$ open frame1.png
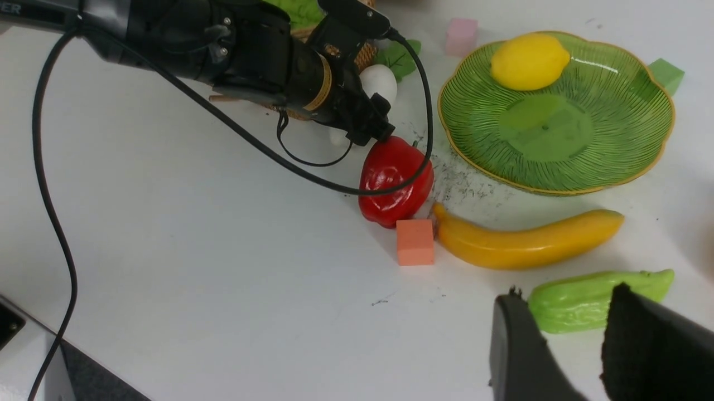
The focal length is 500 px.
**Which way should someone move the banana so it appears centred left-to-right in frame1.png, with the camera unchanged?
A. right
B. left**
B

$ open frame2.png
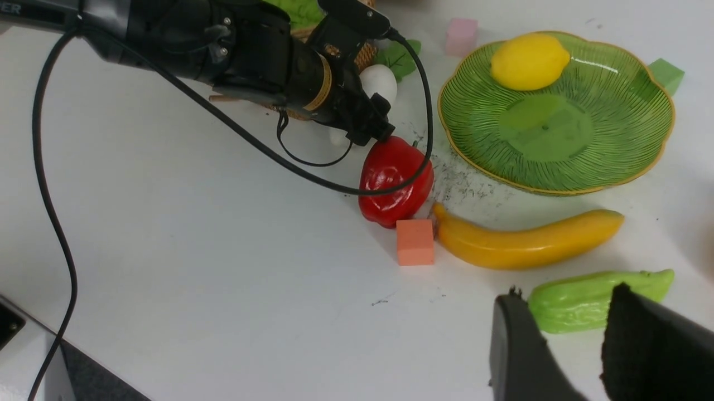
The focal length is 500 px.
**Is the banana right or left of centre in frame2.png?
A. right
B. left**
A

